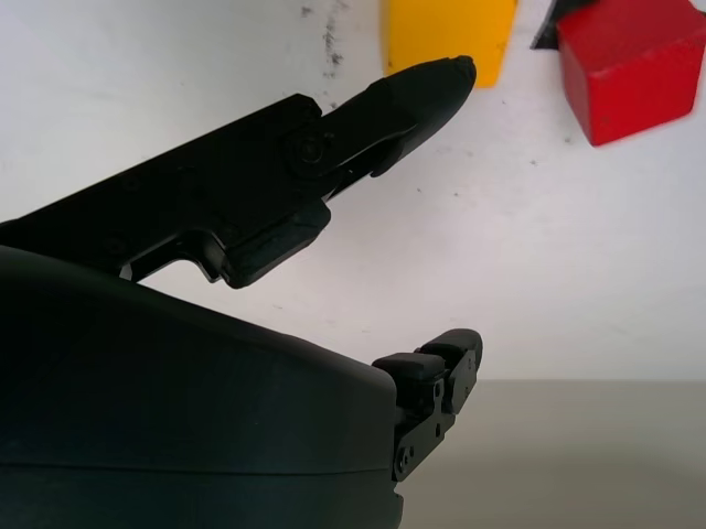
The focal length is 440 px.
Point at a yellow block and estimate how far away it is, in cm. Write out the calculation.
Position in the image: (448, 34)
Edge pixels: (382, 44), (507, 44)
Size in the image = 507 - 382 = 125 px
Physical size ≈ 5.0 cm
Distance = focal length · physical size / size in the image = 440 · 5.0 / 125 = 17.6 cm
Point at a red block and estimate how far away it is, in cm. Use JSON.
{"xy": [631, 63], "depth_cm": 18.1}
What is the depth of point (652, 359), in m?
0.635
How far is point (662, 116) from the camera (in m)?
0.202
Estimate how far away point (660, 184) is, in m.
0.320
